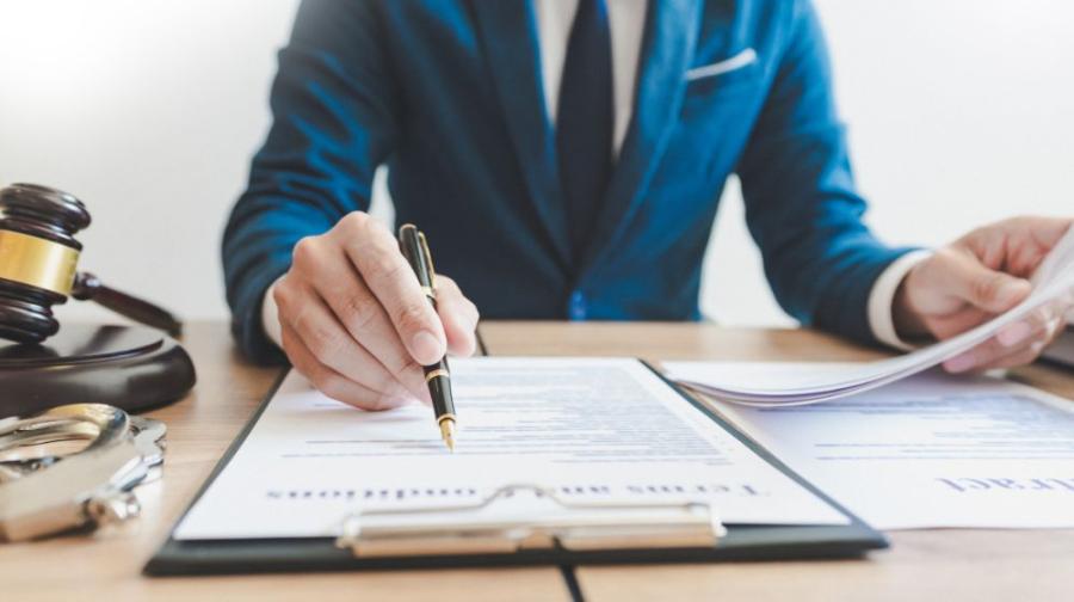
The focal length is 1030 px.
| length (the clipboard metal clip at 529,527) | 0.111 meters |
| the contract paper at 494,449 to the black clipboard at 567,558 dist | 0.083 meters |
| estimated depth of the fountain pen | 0.408 meters |
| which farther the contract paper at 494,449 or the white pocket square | the white pocket square |
